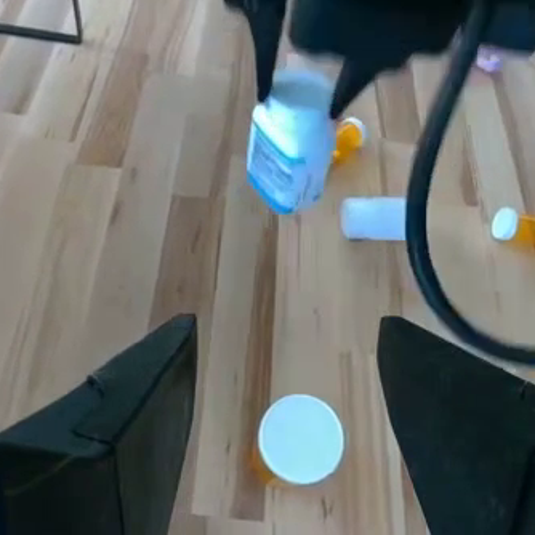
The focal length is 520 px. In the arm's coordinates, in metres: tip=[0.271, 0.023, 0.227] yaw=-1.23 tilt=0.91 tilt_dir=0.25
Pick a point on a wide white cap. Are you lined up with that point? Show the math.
Wide white cap: pixel (301, 428)
Going straight down, the gripper lands at: (222, 492)
Offset right in the image ≈ 0.037 m
Offset up in the image ≈ 0.024 m
Image right, in the arm's axes = (cos(yaw), sin(yaw)) = (cos(-1.23), sin(-1.23)) = (0.334, -0.942)
Image up, in the arm's axes = (-sin(yaw), cos(yaw)) = (0.942, 0.334)
Move = offset right × image right + offset up × image up = 0.037 × (0.334, -0.942) + 0.024 × (0.942, 0.334) = (0.035, -0.027) m
Target = tip + move = (0.271, 0.023) + (0.035, -0.027) = (0.306, -0.004) m
Length of the move = √(0.035² + (-0.027)²) = 0.044 m
Lined up (within 0.02 m)? 0.044 ≥ 0.02, so no
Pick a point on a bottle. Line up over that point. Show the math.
Bottle: pixel (290, 148)
Going straight down, the gripper lands at: (222, 492)
Offset right in the image ≈ 0.028 m
Offset up in the image ≈ 0.176 m
Image right, in the arm's axes = (cos(yaw), sin(yaw)) = (cos(-1.23), sin(-1.23)) = (0.334, -0.942)
Image up, in the arm's axes = (-sin(yaw), cos(yaw)) = (0.942, 0.334)
Move = offset right × image right + offset up × image up = 0.028 × (0.334, -0.942) + 0.176 × (0.942, 0.334) = (0.175, 0.032) m
Target = tip + move = (0.271, 0.023) + (0.175, 0.032) = (0.446, 0.055) m
Length of the move = √(0.175² + 0.032²) = 0.178 m
Already lined up (within 0.02 m)? 0.178 ≥ 0.02, so no
